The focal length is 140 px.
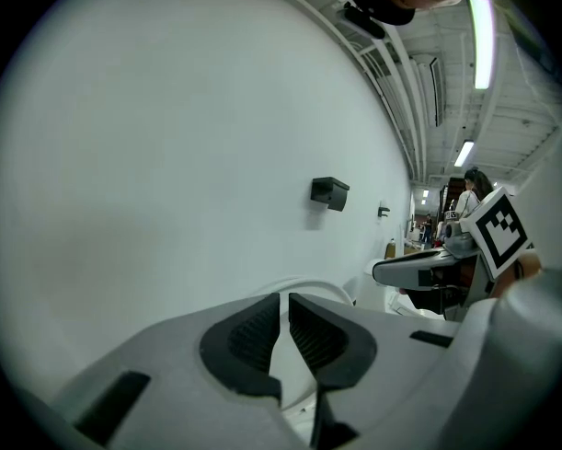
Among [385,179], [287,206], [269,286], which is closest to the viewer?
[269,286]

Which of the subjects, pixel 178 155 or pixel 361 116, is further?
pixel 361 116

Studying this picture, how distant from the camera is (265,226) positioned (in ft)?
1.615

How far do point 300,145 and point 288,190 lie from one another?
20.1 cm

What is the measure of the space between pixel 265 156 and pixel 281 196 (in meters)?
0.153

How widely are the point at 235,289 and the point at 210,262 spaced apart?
0.138 meters

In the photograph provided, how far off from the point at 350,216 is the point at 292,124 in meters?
0.679

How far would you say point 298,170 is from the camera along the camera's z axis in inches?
21.59

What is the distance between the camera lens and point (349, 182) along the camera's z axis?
0.816 m

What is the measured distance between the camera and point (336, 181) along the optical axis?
1.776 feet

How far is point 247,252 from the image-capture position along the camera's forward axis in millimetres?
464

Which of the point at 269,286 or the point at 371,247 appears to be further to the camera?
the point at 371,247

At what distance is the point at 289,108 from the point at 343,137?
1.432 ft

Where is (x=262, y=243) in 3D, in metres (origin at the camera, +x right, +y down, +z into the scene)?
(-0.066, 0.066, 0.496)

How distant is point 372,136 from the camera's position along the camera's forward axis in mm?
1028

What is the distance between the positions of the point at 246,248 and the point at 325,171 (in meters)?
0.520

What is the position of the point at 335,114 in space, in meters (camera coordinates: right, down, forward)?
(0.314, -0.644, 0.655)

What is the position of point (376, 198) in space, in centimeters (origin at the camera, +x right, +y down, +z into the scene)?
(95.3, -26.9, 121.6)

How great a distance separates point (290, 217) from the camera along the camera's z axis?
0.558 meters

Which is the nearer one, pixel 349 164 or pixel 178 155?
pixel 178 155

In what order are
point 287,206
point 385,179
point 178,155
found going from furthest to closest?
1. point 385,179
2. point 287,206
3. point 178,155

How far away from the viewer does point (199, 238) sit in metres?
0.362

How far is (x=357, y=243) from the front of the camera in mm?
1034
